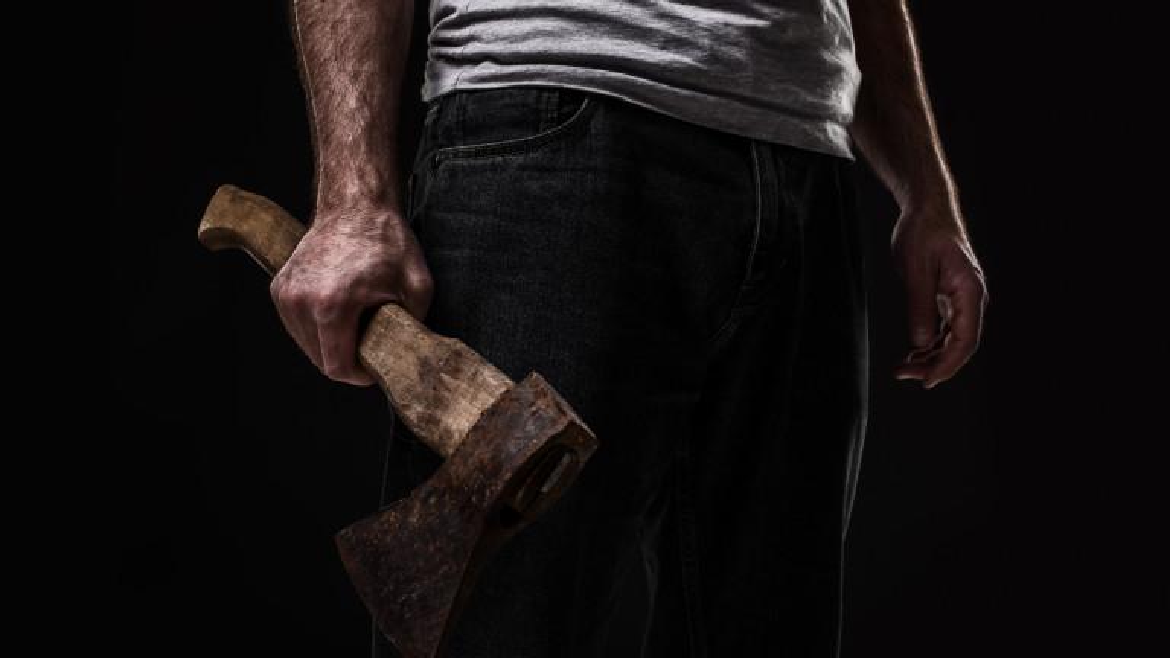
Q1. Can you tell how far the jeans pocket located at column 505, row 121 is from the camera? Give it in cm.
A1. ~149 centimeters

